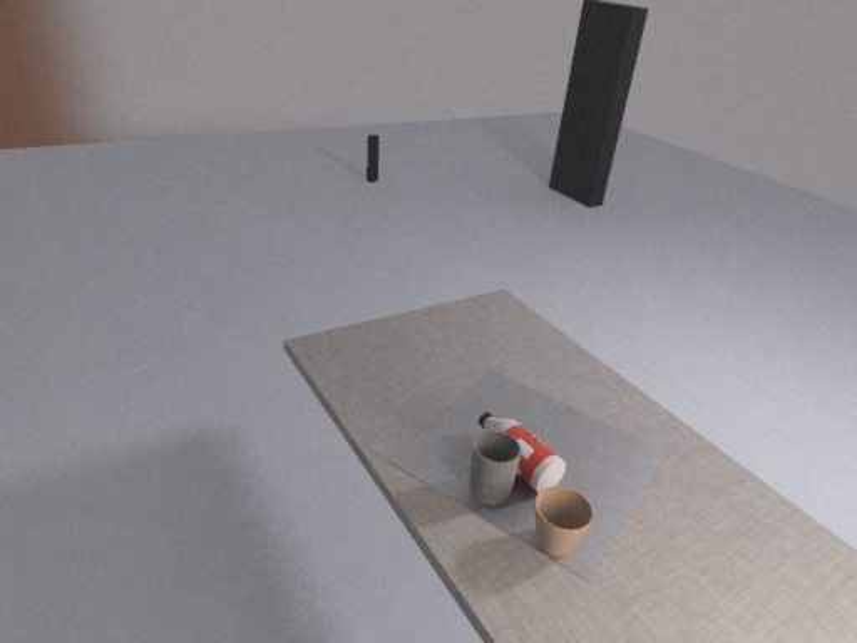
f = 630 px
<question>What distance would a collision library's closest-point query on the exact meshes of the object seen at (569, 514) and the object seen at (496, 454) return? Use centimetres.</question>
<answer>5.7</answer>
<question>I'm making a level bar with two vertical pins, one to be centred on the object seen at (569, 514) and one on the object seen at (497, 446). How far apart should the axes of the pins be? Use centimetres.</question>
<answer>14.0</answer>
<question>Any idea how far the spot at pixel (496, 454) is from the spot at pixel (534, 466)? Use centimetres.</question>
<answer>7.0</answer>
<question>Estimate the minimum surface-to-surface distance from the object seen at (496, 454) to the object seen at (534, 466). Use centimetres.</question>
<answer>1.2</answer>
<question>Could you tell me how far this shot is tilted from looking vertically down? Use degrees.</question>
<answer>59</answer>
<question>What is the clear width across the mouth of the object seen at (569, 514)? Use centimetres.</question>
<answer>8.5</answer>
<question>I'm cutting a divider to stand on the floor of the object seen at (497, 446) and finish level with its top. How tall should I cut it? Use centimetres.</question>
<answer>9.5</answer>
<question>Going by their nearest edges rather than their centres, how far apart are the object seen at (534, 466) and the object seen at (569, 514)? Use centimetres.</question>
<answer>4.7</answer>
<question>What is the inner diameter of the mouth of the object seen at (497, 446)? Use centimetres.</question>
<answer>7.3</answer>
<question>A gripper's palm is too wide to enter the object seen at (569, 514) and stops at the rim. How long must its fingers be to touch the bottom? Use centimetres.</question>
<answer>7.1</answer>
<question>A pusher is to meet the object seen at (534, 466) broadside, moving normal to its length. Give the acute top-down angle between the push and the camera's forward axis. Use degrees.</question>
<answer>54</answer>
